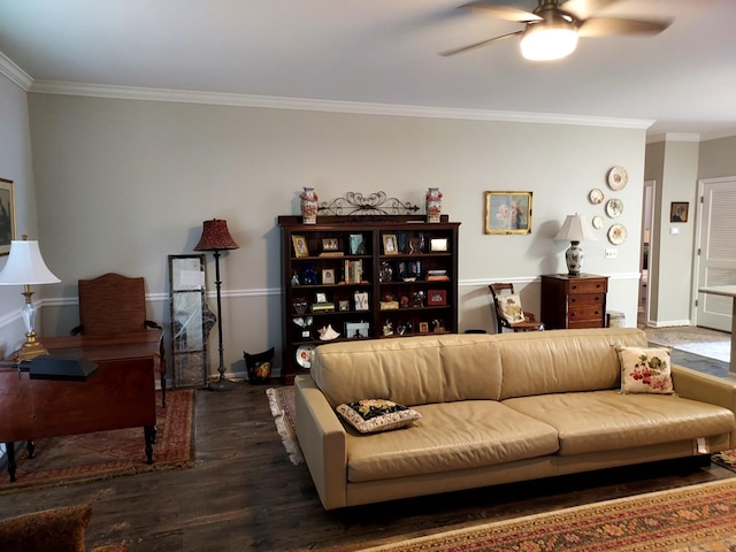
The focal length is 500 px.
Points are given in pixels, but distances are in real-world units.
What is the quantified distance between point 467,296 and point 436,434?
321cm

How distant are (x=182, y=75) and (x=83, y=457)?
293cm

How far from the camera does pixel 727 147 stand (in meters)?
6.58

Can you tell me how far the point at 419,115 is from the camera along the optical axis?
5234mm

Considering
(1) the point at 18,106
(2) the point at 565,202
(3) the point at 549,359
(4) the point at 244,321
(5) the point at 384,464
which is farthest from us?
(2) the point at 565,202

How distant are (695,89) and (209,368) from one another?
5.23 m

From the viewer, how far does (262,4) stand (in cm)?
277

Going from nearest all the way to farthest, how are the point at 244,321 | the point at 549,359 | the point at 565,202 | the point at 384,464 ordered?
the point at 384,464 → the point at 549,359 → the point at 244,321 → the point at 565,202

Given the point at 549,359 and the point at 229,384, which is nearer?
the point at 549,359

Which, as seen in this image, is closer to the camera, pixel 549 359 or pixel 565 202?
pixel 549 359

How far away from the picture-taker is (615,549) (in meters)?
2.25

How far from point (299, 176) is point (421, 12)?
7.68 feet

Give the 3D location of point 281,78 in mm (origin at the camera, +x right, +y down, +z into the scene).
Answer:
(-724, -1644, 4148)

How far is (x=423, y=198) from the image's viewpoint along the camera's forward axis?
17.5 ft

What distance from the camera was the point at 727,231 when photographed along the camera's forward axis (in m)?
6.65

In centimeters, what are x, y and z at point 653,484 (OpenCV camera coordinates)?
(162, 118, 281)

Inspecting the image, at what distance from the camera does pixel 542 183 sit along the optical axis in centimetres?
573

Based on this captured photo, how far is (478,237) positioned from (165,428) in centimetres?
368

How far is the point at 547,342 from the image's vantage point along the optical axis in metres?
3.26

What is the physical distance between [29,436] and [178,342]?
1.87 metres

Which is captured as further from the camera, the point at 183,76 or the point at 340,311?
the point at 340,311

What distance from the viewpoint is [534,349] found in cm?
321

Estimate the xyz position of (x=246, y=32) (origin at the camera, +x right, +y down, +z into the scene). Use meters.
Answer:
(-0.77, -1.55, 3.17)
